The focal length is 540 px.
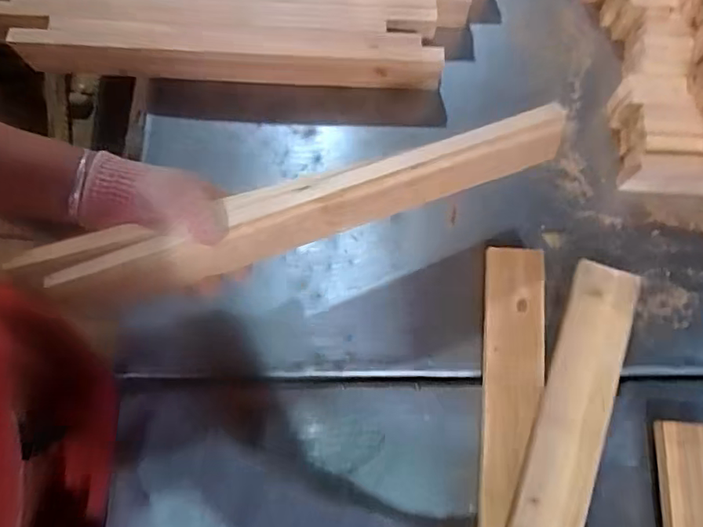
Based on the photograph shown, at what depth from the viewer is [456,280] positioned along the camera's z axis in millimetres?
606

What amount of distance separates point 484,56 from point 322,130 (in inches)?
9.58

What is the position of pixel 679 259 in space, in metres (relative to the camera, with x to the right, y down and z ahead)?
(0.378, -0.005, 0.627)

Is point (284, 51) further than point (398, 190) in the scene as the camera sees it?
Yes

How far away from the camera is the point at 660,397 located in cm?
57.8

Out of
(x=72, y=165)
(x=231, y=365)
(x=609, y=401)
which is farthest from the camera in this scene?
(x=231, y=365)

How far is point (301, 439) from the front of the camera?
1.821 feet

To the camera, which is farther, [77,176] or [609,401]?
[609,401]

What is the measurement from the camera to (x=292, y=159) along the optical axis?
2.197 ft

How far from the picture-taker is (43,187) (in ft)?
1.465

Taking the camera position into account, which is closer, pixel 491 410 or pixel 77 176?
pixel 77 176

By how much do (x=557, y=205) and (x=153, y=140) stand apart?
0.507 meters

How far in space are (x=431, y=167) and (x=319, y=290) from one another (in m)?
0.203

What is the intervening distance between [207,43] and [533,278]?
467 mm

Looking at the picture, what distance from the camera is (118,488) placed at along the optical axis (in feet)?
1.817

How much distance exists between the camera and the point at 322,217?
0.496m

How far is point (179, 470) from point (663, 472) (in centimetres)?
48.2

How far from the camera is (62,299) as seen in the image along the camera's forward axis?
18.41 inches

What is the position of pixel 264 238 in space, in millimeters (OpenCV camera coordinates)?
(-79, -23, 486)

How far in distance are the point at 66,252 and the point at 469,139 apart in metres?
0.368

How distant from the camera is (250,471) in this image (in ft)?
1.817

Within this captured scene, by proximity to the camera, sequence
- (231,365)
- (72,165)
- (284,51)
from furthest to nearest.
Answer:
(284,51) → (231,365) → (72,165)

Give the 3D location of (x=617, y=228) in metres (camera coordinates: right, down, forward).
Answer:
(0.310, -0.041, 0.634)
